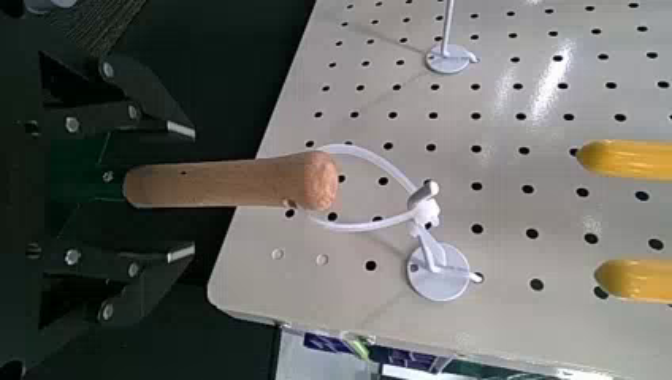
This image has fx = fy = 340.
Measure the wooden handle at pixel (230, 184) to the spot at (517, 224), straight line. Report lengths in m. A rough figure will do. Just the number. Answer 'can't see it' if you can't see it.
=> 0.16
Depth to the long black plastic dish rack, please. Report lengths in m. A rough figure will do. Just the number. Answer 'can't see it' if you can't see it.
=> can't see it
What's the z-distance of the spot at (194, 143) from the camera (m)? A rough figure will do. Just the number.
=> 0.31
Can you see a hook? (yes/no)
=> Yes.
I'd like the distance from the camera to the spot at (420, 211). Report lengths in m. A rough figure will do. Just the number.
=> 0.11
